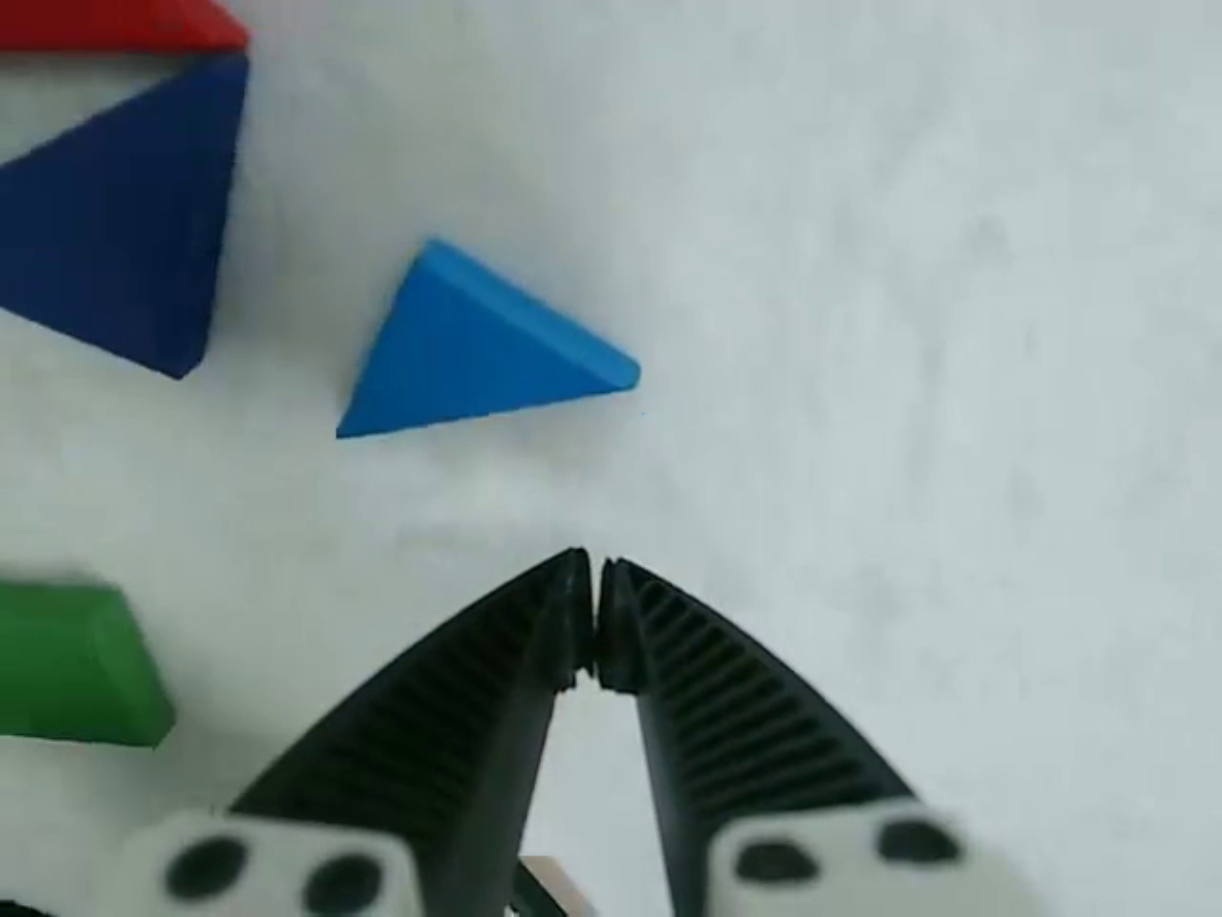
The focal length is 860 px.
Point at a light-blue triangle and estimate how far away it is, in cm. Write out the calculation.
Position in the image: (470, 363)
Edges: (462, 251), (490, 413)
Size in the image = √((490 - 462)² + (413 - 251)²) = 164 px
Physical size ≈ 2.4 cm
Depth = focal length · physical size / size in the image = 860 · 2.4 / 164 = 12.6 cm
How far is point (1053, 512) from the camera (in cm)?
13.3
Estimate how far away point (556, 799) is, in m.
0.186
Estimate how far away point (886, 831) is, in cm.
7.8
